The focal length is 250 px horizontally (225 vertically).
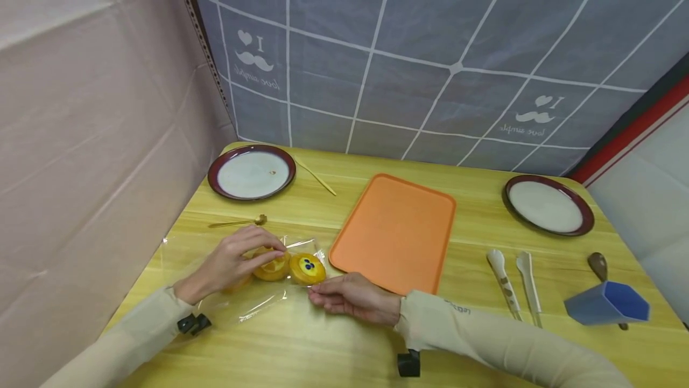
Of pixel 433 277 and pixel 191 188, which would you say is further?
pixel 191 188

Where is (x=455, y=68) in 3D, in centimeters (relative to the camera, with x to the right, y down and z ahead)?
(20.0, -25.2, 45.6)

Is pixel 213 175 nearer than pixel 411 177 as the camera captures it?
Yes

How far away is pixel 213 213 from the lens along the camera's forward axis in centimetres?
55.6

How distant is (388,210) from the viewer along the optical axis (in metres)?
0.575

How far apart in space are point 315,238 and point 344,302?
0.521ft

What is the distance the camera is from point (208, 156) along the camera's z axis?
70.4cm

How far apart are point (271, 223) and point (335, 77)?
36.3cm

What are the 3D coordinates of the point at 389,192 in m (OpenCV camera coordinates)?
(0.107, -0.003, 0.615)

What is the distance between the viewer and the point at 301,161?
2.208 ft

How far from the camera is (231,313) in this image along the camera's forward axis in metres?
0.425

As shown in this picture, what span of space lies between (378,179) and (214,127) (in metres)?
0.529

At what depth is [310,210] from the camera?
0.573 meters

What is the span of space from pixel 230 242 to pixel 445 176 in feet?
1.833

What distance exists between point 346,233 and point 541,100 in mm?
509

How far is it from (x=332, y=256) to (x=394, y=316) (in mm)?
183

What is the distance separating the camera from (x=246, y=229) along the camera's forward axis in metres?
0.386

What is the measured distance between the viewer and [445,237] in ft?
1.770

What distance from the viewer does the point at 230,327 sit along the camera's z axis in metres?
0.412

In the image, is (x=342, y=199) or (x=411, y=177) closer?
(x=342, y=199)

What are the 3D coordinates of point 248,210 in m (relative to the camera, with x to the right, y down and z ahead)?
(-0.220, 0.044, 0.567)
